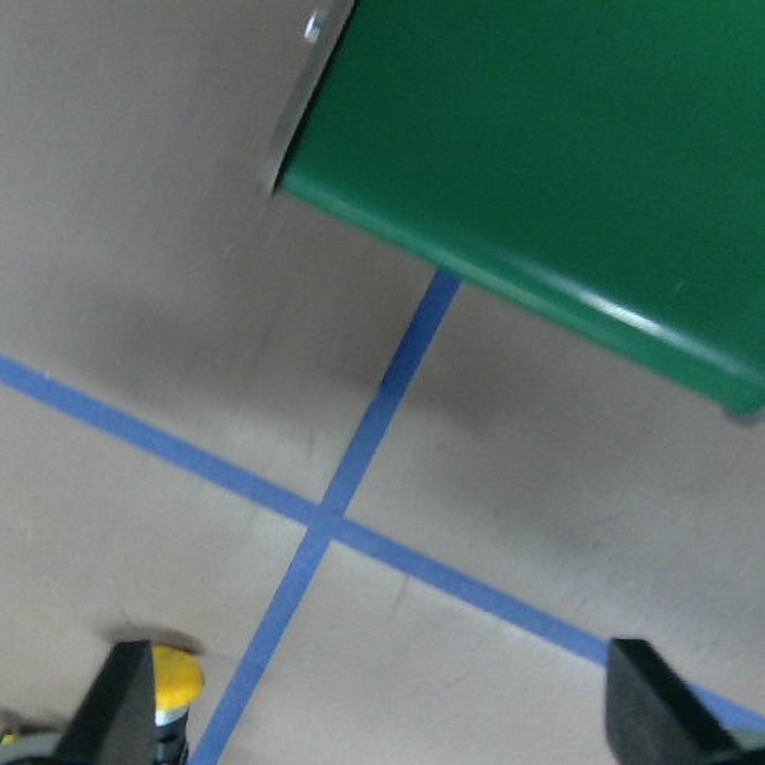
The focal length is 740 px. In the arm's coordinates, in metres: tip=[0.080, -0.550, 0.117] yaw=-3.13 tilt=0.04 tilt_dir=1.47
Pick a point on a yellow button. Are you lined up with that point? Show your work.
Yellow button: at (179, 673)
Where the gripper would land: (360, 494)
Offset right in the image: about -0.066 m
Offset up in the image: about -0.058 m
Image right, in the arm's axes = (cos(yaw), sin(yaw)) = (cos(-3.13), sin(-3.13)) = (-1.000, -0.012)
Image up, in the arm's axes = (-sin(yaw), cos(yaw)) = (0.012, -1.000)
Move = offset right * image right + offset up * image up = -0.066 * (-1.000, -0.012) + (-0.058) * (0.012, -1.000) = (0.065, 0.059) m
Target = tip + move = (0.080, -0.550) + (0.065, 0.059) = (0.145, -0.491) m
Length of the move = sqrt(0.065^2 + 0.059^2) = 0.088 m
Lined up (within 0.02 m)? 0.088 >= 0.02, so no
